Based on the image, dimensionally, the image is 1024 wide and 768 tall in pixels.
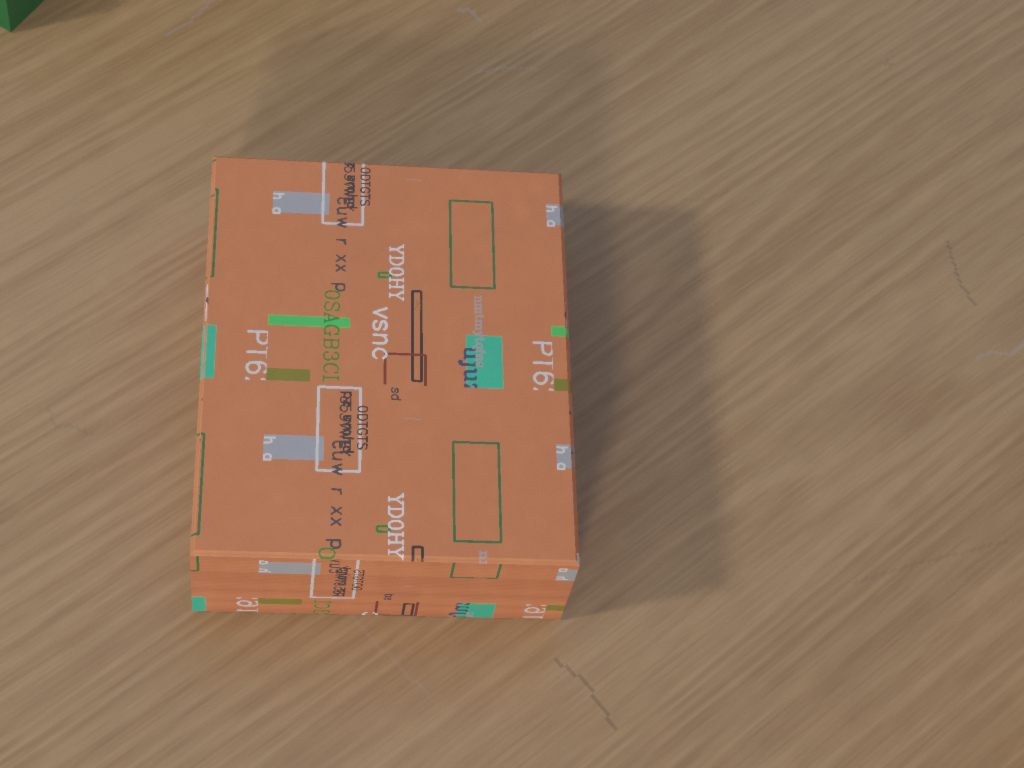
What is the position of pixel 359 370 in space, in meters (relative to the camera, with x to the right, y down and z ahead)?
(-0.029, -0.003, 0.378)

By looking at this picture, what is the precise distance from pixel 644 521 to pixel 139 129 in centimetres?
13.8

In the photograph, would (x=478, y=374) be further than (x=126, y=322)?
No

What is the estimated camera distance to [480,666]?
38.0 cm

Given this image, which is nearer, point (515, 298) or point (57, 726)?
point (57, 726)

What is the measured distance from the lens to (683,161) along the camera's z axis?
445 mm

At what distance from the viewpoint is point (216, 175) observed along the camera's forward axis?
15.58 inches

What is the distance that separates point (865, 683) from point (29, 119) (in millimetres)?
210

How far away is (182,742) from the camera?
1.201 ft

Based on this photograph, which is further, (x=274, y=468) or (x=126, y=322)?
(x=126, y=322)

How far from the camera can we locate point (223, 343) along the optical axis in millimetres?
377

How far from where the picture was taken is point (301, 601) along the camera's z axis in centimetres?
37.5

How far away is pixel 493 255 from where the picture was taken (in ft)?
1.294

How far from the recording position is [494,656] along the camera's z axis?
0.382 metres

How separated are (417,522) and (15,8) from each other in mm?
157

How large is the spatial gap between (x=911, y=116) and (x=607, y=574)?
0.456 feet

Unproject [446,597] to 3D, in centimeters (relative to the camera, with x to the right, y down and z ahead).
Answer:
(-1.2, 4.0, 37.6)

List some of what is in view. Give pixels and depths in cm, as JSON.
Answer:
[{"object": "box", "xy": [384, 393], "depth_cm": 37.6}]
